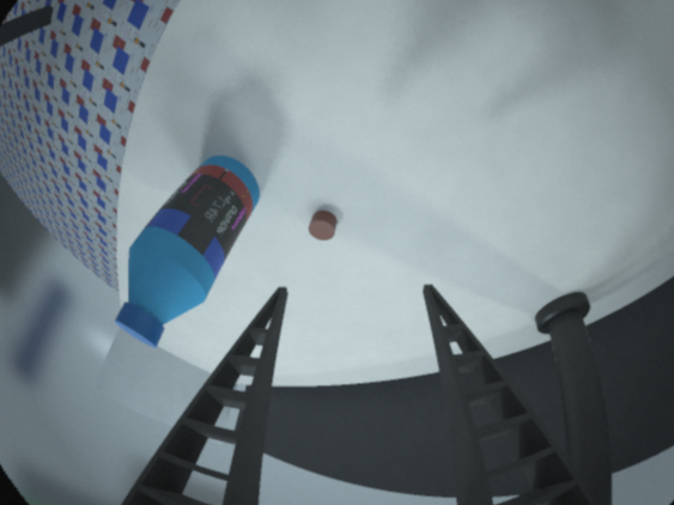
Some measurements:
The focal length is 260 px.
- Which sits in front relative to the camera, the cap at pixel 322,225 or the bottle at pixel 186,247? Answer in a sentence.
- Between the cap at pixel 322,225 and the bottle at pixel 186,247, the one more in the foreground is the bottle.
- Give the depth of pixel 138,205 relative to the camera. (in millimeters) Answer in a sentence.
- Seen from the camera, pixel 138,205 lies at a depth of 240 millimeters.
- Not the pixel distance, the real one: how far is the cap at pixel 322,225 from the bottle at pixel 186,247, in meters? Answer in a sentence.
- The estimated distance from the bottle at pixel 186,247 to the cap at pixel 322,225 is 0.106 meters.
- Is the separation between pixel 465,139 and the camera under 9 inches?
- Yes.
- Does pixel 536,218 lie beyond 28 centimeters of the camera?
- No.
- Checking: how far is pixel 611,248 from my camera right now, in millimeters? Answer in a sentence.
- Pixel 611,248 lies at roughly 167 millimeters from the camera.
